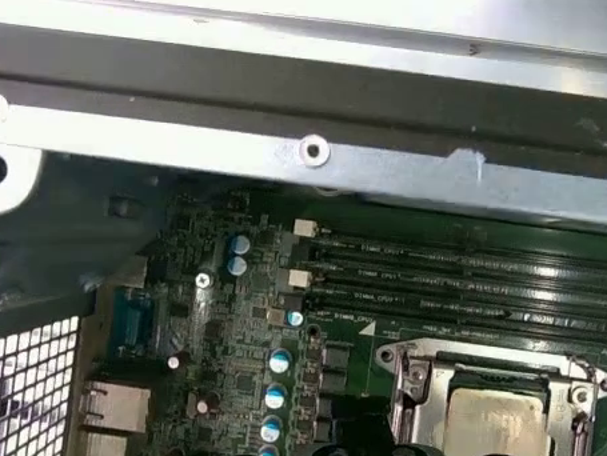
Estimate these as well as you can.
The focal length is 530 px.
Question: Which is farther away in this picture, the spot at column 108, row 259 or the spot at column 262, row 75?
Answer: The spot at column 108, row 259.

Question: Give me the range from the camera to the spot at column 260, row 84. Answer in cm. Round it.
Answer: About 8 cm.

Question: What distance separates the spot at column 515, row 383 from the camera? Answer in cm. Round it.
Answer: About 22 cm.

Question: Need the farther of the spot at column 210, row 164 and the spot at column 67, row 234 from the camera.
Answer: The spot at column 67, row 234.

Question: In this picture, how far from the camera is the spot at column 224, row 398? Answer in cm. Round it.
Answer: About 23 cm.

